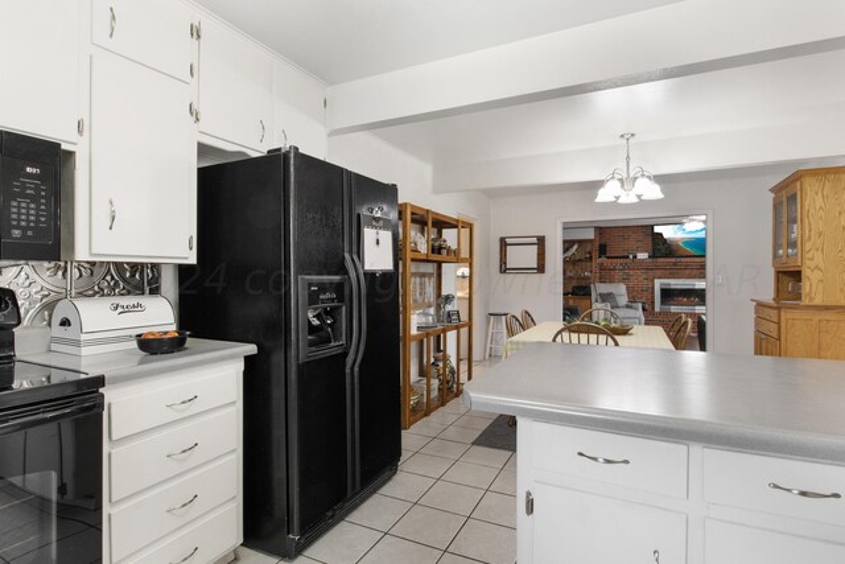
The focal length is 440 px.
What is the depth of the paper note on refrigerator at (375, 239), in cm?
251.4
